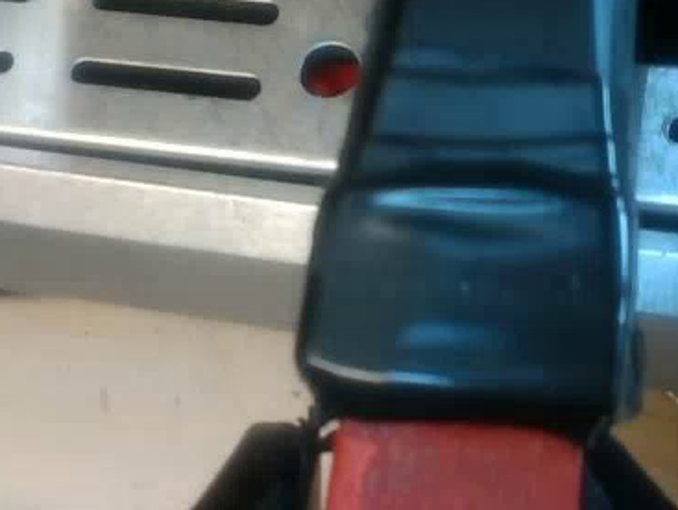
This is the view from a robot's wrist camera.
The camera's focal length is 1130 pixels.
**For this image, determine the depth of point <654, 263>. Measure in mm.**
About 180 mm.

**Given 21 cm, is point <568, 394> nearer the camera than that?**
Yep.

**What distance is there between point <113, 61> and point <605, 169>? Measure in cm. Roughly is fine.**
Around 13 cm.

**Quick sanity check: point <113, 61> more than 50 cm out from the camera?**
Nope.

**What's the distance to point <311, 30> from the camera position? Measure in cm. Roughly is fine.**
Depth: 20 cm.

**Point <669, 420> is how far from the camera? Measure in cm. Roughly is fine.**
That's 24 cm.

